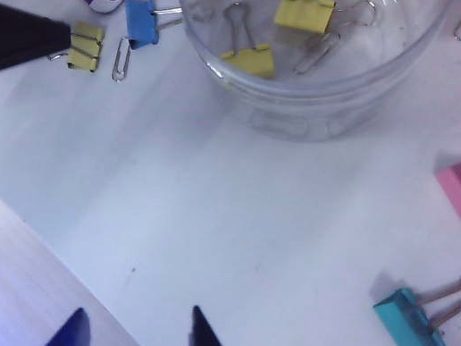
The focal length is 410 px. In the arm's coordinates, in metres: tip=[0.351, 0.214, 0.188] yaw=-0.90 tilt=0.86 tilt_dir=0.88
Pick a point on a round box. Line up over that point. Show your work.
Round box: at (318, 39)
Going straight down, the gripper lands at: (213, 293)
Error right in the image ≈ 0.055 m
Error up in the image ≈ 0.122 m
Image right, in the arm's axes = (cos(yaw), sin(yaw)) = (cos(-0.90), sin(-0.90)) = (0.622, -0.783)
Image up, in the arm's axes = (-sin(yaw), cos(yaw)) = (0.783, 0.622)
Move = error right × image right + error up × image up = 0.055 × (0.622, -0.783) + 0.122 × (0.783, 0.622) = (0.130, 0.033) m
New position = tip + move = (0.351, 0.214) + (0.130, 0.033) = (0.481, 0.247) m
Length of the move = √(0.130² + 0.033²) = 0.134 m
Lined up already (within 0.02 m)? 0.134 ≥ 0.02, so no
